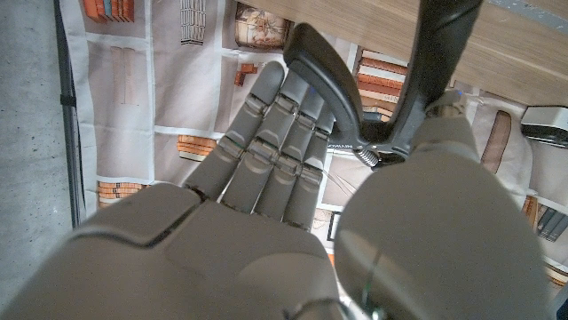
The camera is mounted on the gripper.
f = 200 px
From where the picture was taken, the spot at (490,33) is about 32 cm away.
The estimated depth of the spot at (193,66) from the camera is 53 cm.
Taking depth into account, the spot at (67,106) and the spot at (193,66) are 38 cm apart.
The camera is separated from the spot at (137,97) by 55 cm.
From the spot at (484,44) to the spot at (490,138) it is 33 cm.
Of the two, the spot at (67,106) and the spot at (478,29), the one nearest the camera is the spot at (478,29).
